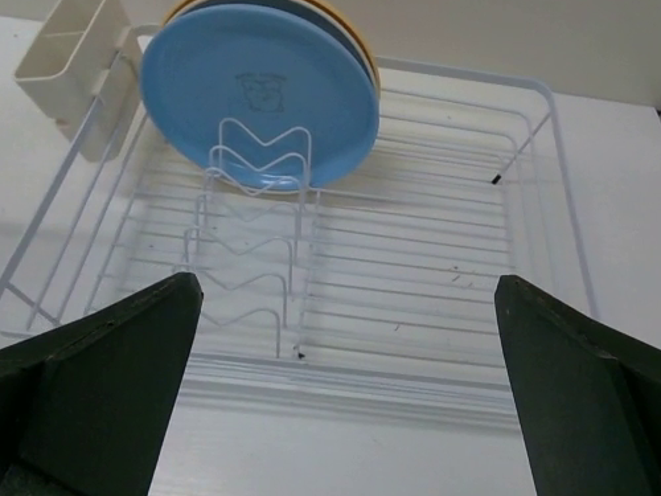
Distance of point column 578, row 46 from the lens? Reply in plain English.
Answer:
Looking through the camera, point column 578, row 46 is about 589 millimeters away.
Let me check the distance from point column 504, row 487 to point column 496, row 484. Reply in plain English.
Answer:
The real-world distance between point column 504, row 487 and point column 496, row 484 is approximately 6 millimeters.
Point column 496, row 484 is how far from the camera? Reply in plain English.
Answer:
In this image, the depth of point column 496, row 484 is roughly 401 millimeters.
Guess how far point column 298, row 470 is from the lens. Reply in plain English.
Answer:
In camera coordinates, point column 298, row 470 has a depth of 397 millimeters.
Report the depth value at point column 625, row 124. Reply in plain English.
Answer:
Looking through the camera, point column 625, row 124 is about 630 millimeters away.
Say the depth of point column 78, row 101. Reply in plain English.
Answer:
Relative to the camera, point column 78, row 101 sits at a depth of 413 millimeters.
